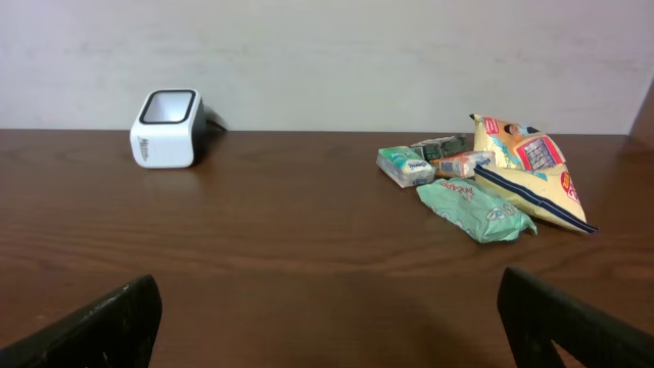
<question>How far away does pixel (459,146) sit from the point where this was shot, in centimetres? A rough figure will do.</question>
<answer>49 centimetres</answer>
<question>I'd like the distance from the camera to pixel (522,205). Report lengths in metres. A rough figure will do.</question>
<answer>0.36 metres</answer>
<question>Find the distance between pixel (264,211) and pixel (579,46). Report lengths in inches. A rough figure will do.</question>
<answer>22 inches</answer>
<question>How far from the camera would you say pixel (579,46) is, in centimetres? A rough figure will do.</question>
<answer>54 centimetres</answer>
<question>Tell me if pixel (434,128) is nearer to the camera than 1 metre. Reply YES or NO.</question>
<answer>YES</answer>
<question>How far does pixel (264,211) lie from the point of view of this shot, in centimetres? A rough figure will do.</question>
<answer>41 centimetres</answer>
